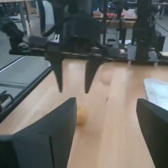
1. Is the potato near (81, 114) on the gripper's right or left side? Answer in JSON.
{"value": "left"}
